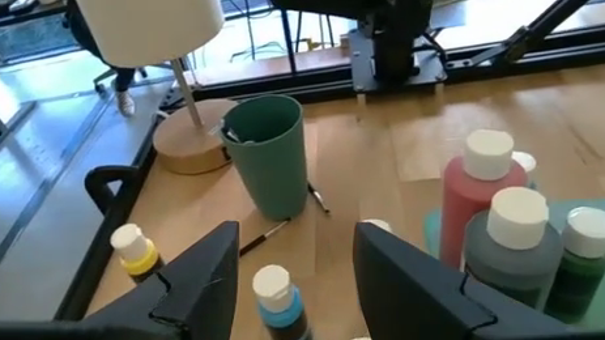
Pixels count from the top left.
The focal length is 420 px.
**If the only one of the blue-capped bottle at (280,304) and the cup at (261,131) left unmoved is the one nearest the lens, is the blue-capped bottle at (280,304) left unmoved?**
yes

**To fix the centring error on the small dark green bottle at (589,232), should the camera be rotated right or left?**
right

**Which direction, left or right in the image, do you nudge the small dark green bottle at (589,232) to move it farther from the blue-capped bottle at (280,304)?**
right

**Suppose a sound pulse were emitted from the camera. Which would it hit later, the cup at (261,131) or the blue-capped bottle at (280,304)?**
the cup

